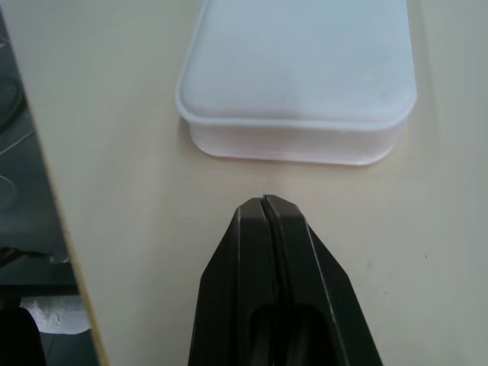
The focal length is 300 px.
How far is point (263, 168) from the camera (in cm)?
11.6
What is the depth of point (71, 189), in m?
0.13
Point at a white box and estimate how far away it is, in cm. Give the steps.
Pixel: (301, 72)
Opposite edges: (178, 82), (415, 82)
Size in pixels = 415 - 178 = 237 px
Physical size ~ 7.9 cm
Distance from the camera = focal length * physical size / size in pixels = 300 * 7.9 / 237 = 10.0 cm
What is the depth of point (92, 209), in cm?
12.0
